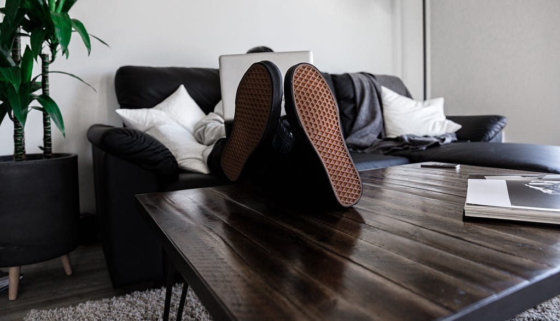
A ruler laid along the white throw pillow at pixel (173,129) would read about 0.50 metres.
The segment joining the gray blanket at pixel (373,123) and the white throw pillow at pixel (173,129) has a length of 1.35 metres.
